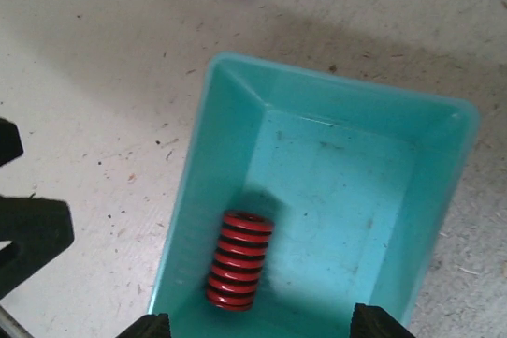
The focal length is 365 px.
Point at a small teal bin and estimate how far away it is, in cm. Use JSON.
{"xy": [199, 156], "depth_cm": 16.7}
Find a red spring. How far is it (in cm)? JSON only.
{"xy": [239, 259], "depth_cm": 19.9}
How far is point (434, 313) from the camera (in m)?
0.199
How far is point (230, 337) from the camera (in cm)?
19.8
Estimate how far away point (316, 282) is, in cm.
21.3
